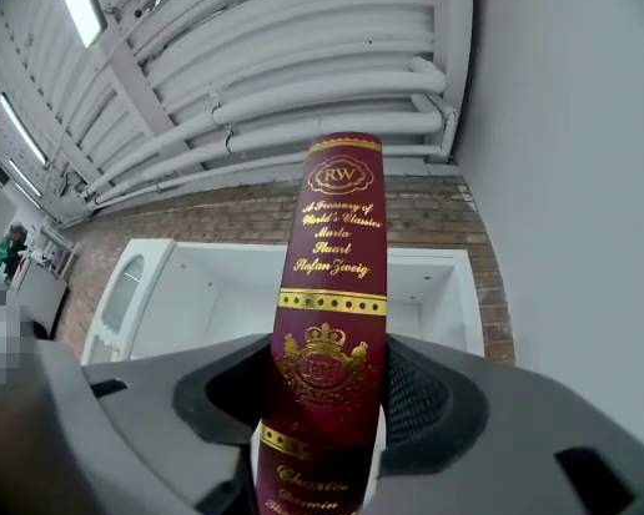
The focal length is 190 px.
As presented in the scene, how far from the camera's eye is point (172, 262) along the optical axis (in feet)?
1.51

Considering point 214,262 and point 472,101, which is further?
point 472,101

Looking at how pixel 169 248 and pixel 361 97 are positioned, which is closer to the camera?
pixel 169 248

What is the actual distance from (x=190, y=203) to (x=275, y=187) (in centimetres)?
67.6

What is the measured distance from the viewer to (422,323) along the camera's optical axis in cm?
45.6

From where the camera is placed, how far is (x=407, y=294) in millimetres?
439

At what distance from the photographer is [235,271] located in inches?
20.21

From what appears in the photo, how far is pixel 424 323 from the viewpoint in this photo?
0.44 m

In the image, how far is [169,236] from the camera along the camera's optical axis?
3.342ft

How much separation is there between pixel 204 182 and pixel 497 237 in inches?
70.17

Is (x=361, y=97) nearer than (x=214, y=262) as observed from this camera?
No

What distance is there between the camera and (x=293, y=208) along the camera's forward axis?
88.2cm

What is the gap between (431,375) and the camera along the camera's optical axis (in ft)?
0.16

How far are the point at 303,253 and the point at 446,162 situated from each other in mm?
1170

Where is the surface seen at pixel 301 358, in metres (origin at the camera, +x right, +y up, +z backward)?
(-0.009, -0.042, -0.074)

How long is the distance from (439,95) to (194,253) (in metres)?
1.16

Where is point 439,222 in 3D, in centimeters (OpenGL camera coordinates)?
(47.8, 13.8, -67.7)

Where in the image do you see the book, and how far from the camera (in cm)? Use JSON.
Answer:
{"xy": [331, 293], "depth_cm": 7.7}
